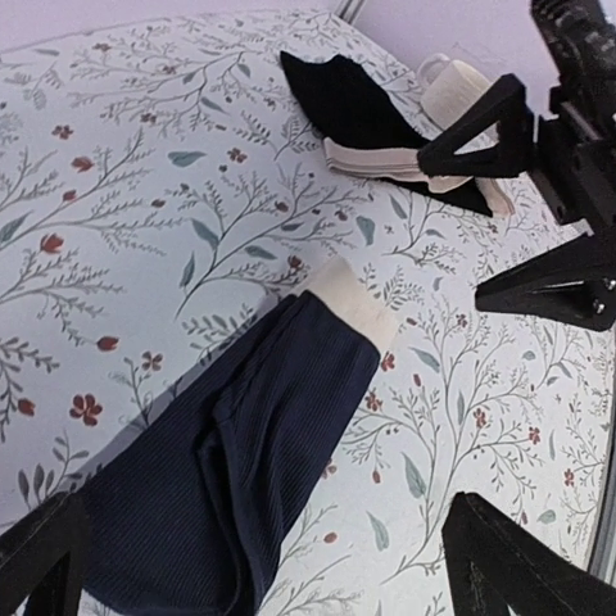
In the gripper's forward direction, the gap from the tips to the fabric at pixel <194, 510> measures 69 millimeters.
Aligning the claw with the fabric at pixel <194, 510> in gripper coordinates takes 35 millimeters to the left and 87 millimeters down.
